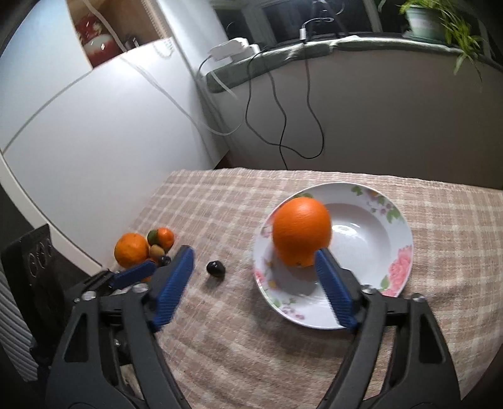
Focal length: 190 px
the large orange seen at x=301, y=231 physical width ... 6.2 cm
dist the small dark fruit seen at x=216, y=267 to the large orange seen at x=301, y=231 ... 12.4 cm
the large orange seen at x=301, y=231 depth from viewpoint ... 17.5 cm
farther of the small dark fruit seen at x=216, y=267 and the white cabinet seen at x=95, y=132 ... The white cabinet
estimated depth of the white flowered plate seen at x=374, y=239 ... 18.8 cm
